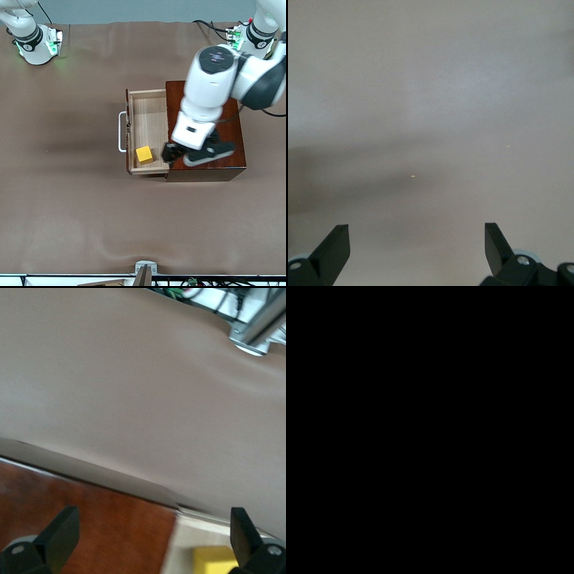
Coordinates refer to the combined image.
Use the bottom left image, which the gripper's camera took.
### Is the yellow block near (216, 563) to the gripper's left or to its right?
right

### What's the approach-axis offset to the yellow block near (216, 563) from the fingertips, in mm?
218mm

